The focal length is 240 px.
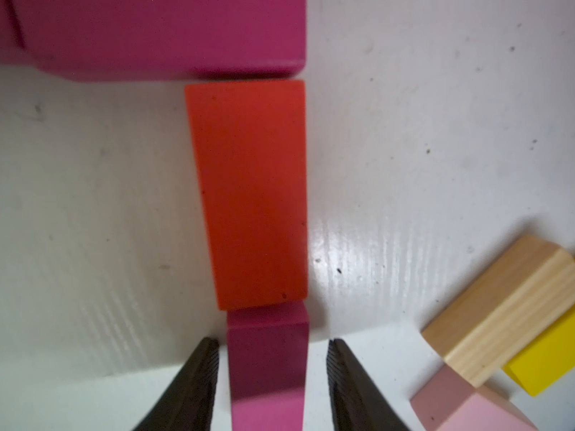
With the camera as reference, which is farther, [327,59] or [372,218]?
[372,218]

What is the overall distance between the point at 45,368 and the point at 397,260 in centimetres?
13.8

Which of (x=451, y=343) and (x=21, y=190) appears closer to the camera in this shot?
(x=21, y=190)

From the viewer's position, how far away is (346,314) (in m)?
0.10

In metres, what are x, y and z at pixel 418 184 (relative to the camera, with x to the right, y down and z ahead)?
(0.046, -0.010, 0.088)

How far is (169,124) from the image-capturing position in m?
0.07

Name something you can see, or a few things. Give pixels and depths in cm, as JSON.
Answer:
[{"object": "red block", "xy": [251, 194], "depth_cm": 6.5}, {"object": "magenta block", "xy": [268, 358], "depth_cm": 8.2}]

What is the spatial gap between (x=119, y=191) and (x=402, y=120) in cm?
9.1

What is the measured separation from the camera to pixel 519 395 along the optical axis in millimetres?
144

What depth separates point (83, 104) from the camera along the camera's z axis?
6.2cm

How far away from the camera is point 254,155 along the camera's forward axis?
2.44 inches

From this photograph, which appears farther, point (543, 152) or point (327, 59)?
point (543, 152)

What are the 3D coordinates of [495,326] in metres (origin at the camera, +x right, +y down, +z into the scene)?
(0.081, 0.041, 0.100)

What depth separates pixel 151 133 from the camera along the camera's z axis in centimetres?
6.8

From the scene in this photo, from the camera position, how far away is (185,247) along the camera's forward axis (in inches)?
3.15

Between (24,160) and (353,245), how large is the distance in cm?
10.6

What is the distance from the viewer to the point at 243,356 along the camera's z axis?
0.262 feet

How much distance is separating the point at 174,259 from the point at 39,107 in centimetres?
5.4
